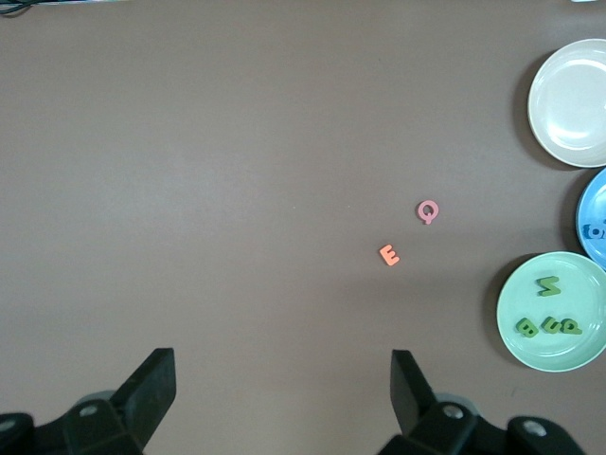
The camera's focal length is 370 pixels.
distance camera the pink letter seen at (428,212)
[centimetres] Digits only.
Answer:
60.5
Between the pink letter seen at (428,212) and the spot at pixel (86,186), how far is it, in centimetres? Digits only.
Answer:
56.5
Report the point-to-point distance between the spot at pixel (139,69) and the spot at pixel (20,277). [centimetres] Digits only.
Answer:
39.8
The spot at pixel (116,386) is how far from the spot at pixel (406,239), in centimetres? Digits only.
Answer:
55.0
